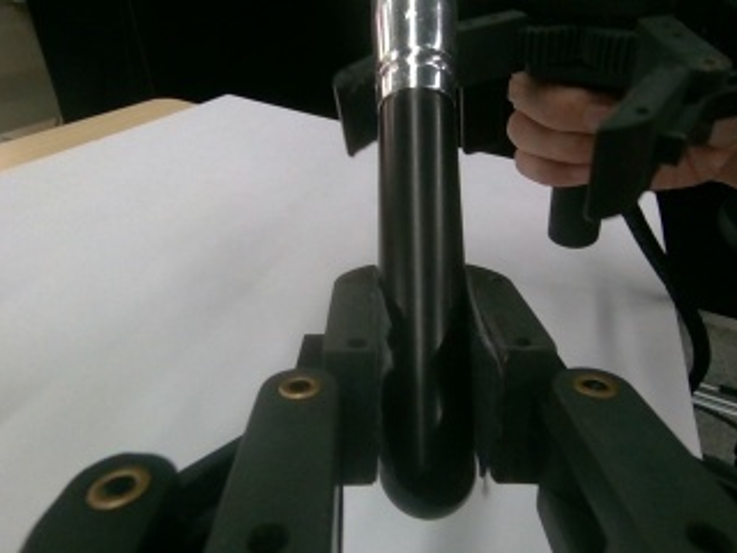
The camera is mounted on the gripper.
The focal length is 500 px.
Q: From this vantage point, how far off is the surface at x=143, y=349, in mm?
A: 250 mm, roughly.
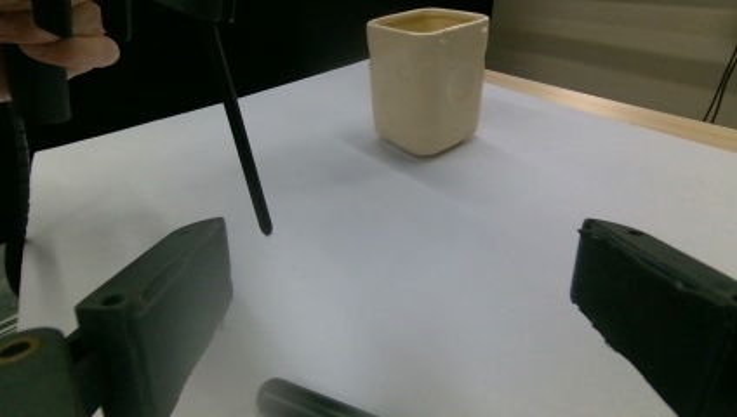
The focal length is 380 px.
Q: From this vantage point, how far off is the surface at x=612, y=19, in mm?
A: 1214 mm, roughly.
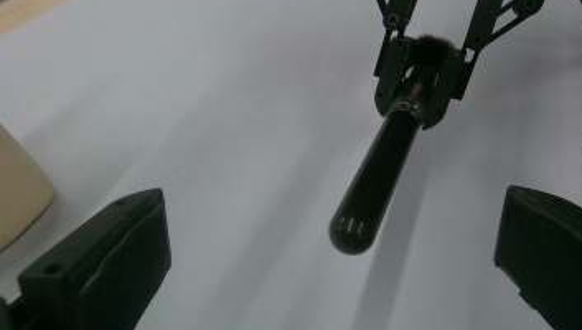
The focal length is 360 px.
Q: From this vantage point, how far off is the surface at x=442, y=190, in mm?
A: 233 mm, roughly.
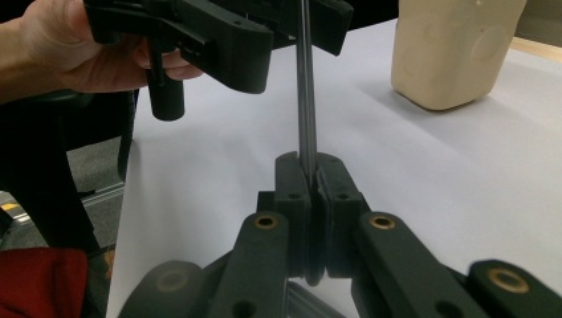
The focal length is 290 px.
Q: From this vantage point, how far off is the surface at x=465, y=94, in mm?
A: 281 mm, roughly.
